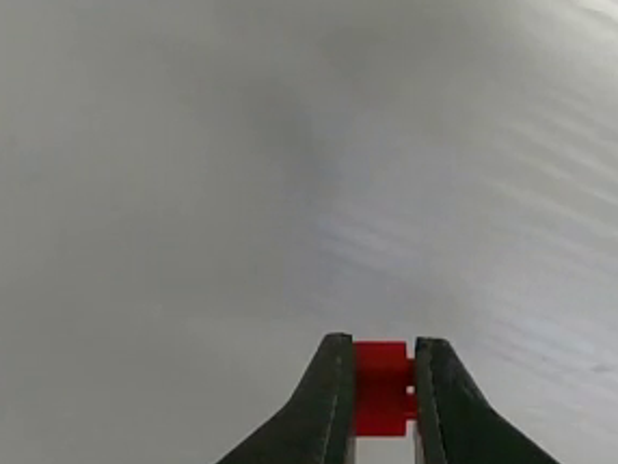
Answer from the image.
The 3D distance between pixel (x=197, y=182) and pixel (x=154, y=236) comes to 2.0cm.
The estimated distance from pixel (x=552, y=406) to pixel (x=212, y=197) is 10.7cm.
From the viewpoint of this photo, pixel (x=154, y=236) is 22.8cm away.
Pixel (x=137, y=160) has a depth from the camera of 22.1cm.
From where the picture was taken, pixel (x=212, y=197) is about 22.1cm away.
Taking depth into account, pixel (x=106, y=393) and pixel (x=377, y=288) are 8.6cm apart.
